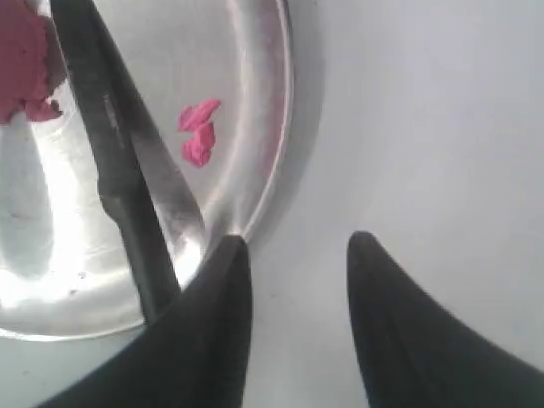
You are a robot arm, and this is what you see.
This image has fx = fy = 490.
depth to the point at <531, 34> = 19.6 cm.
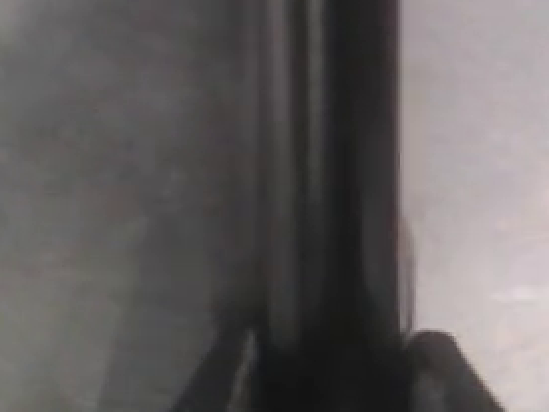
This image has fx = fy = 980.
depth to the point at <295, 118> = 10.7 cm.
